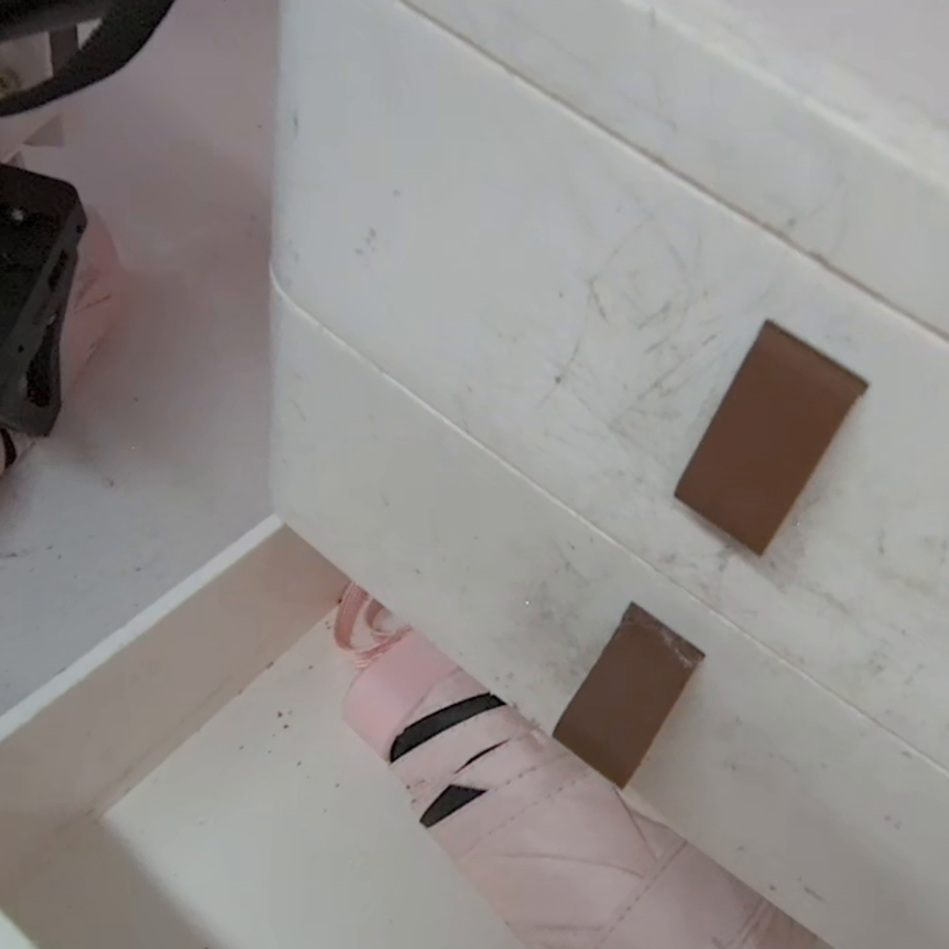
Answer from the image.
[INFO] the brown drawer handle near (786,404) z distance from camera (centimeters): 16.0
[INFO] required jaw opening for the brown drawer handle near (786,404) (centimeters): 2.0
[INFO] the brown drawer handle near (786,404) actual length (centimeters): 3.6
